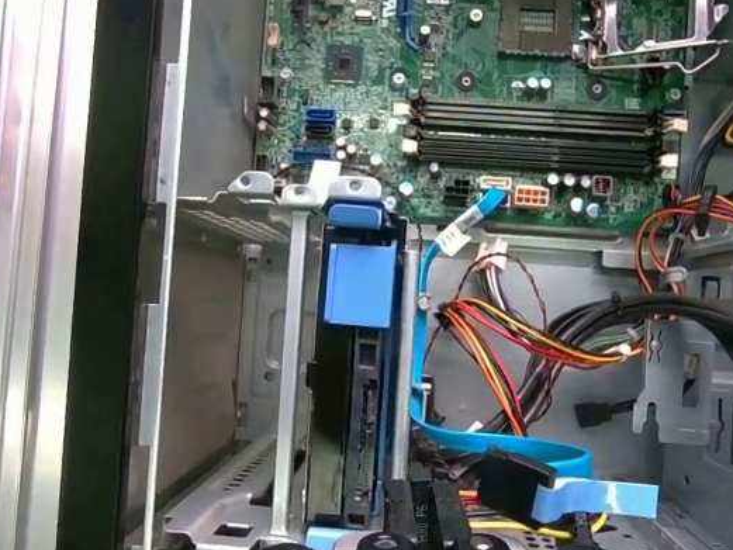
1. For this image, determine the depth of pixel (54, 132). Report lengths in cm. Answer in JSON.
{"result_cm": 36.7}
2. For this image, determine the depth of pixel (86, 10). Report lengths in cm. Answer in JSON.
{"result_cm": 36.8}
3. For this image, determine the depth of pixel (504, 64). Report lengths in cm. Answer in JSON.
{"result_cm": 32.6}
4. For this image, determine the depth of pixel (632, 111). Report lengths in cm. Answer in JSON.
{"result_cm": 31.3}
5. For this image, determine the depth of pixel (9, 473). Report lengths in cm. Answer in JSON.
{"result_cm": 35.9}
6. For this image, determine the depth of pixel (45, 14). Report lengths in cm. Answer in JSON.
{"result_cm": 37.0}
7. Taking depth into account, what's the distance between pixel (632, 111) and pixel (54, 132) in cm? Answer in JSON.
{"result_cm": 35.7}
